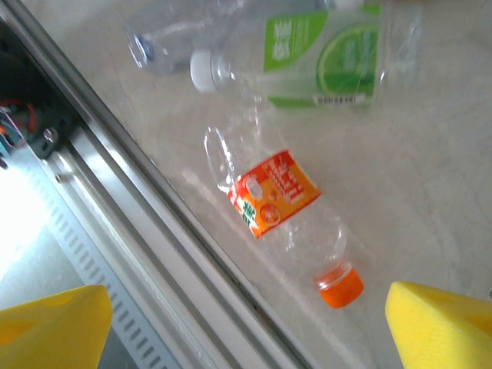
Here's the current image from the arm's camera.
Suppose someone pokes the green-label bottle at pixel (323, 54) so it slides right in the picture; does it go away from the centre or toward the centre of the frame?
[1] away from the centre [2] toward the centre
[1]
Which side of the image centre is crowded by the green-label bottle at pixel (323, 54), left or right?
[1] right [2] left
[1]
